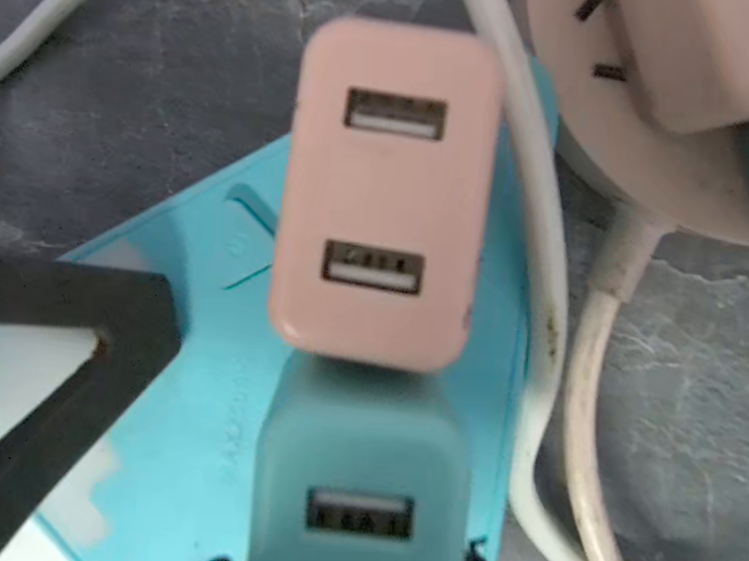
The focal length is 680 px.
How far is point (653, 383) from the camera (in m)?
0.16
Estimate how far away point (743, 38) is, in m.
0.09
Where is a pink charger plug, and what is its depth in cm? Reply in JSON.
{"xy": [401, 89], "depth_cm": 7.5}
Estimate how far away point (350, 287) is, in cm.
7.7
